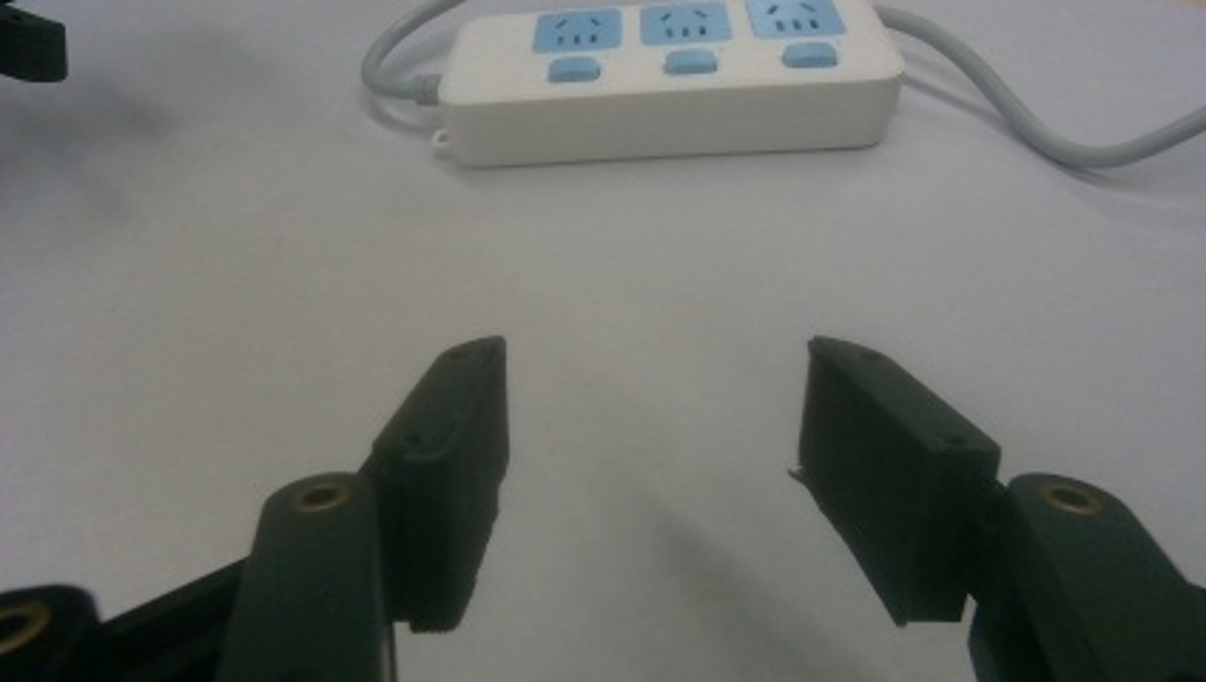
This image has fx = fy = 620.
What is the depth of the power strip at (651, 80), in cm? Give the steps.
Physical span ~ 16.3 cm
Edge pixels: (439, 92), (902, 67)
Span in the image = sqrt((902 - 439)**2 + (92 - 67)**2) = 464 px
Depth = focal length * physical span / span in the image = 620 * 16.3 / 464 = 21.8 cm
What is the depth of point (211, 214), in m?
0.236
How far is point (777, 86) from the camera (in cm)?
21.2
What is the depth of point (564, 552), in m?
0.144
